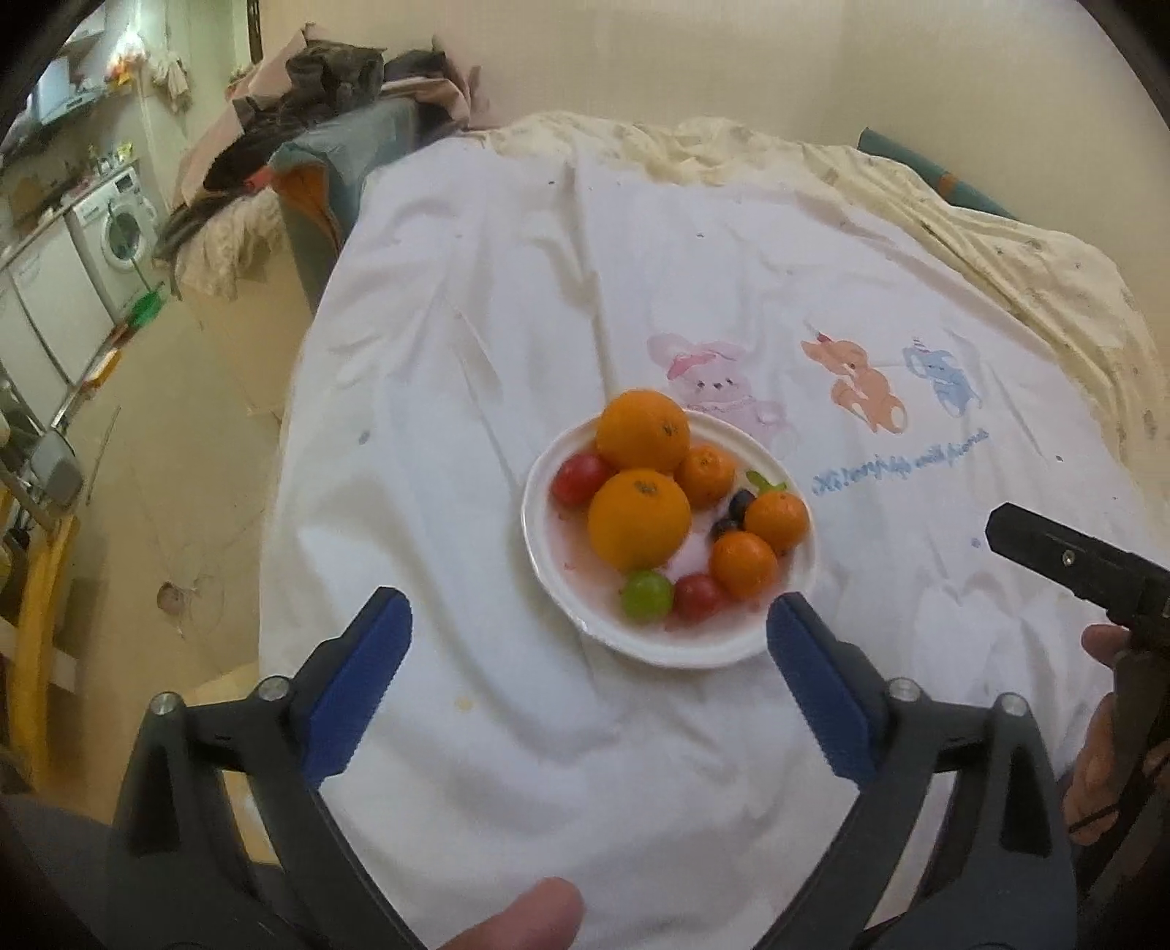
- The cloth seen at <497, 294> and the green fruit seen at <648, 595>: distance (centimeters)?
= 32.3
- To grasp the green fruit seen at <648, 595>, what opening width is needed (centimeters)?
= 3.0
- What's the distance from my viewpoint to the white plate (centimeters)?
= 26.1
- Which one is deeper in the image, the cloth seen at <497, 294> or the green fruit seen at <648, 595>?
= cloth
